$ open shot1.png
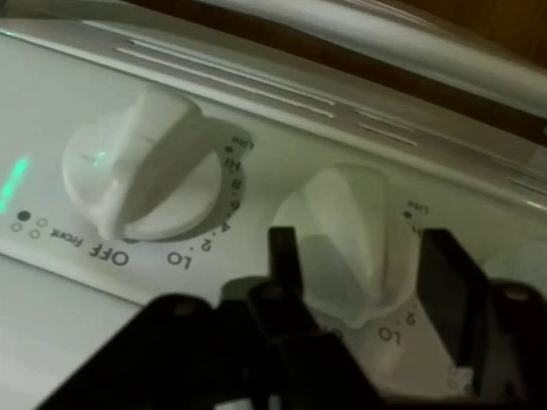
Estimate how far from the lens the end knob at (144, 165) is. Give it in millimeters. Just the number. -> 167
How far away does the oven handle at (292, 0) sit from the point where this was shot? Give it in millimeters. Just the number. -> 256
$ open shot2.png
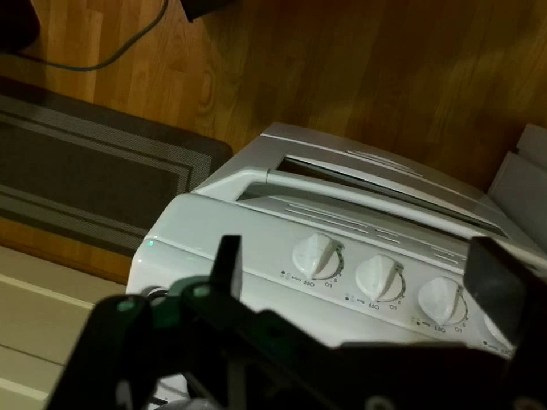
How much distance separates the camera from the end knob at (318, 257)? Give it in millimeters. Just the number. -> 421
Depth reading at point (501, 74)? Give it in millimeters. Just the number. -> 1130
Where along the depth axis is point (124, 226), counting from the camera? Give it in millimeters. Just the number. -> 1471
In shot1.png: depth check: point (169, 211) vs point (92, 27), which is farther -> point (92, 27)
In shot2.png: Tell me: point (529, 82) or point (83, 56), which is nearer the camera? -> point (529, 82)
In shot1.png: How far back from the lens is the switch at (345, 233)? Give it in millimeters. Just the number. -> 179
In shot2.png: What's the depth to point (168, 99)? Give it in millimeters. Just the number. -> 1313
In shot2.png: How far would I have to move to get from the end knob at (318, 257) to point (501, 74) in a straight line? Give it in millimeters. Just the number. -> 996
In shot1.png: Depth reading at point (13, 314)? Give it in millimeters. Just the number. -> 163
